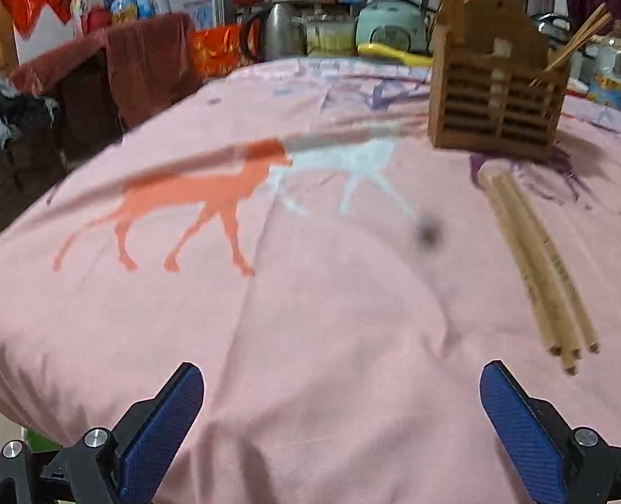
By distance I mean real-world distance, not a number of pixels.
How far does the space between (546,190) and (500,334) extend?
20.3cm

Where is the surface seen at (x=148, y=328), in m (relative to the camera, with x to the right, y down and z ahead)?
(-0.091, 0.041, 0.174)

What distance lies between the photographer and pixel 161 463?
0.251 ft

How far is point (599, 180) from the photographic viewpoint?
0.972 feet

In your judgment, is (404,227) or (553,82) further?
(553,82)

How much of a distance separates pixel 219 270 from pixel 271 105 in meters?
0.345

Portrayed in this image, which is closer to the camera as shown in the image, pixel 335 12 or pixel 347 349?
pixel 347 349

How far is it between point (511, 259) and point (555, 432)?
168 millimetres

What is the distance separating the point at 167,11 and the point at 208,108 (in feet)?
5.993

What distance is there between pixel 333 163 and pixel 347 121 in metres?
0.111

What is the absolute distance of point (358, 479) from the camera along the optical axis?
112mm

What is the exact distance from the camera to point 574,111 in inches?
21.16

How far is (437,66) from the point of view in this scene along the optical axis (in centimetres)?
31.2

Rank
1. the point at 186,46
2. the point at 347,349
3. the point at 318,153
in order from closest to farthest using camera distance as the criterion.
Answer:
the point at 347,349 < the point at 318,153 < the point at 186,46

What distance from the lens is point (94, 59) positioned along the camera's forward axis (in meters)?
1.231

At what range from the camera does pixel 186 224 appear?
25.0 cm

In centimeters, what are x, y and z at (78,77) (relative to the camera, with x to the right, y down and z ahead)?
(-126.1, -94.1, 135.9)

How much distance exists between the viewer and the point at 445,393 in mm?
138

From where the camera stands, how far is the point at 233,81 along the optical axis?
64.0 cm

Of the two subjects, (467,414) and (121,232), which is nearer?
(467,414)

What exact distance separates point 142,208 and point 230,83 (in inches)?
18.21

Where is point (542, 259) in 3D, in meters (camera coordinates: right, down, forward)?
(0.162, 0.003, 0.202)

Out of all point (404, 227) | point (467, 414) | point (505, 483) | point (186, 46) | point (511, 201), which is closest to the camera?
point (505, 483)
